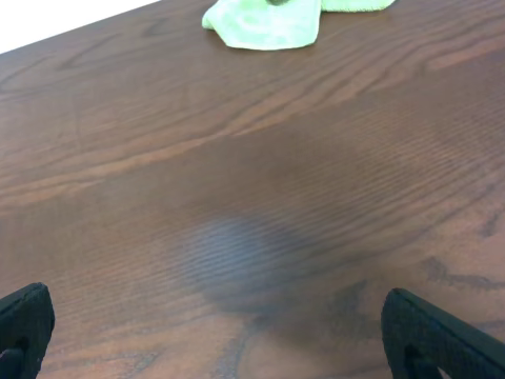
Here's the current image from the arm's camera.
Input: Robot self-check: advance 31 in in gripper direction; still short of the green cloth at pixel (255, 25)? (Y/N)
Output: N
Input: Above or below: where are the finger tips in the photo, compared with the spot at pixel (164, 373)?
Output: Above
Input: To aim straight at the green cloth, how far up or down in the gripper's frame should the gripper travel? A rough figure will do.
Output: Up by 3 in
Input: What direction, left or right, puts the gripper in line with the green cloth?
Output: Right
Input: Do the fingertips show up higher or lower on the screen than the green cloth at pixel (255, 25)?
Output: Lower
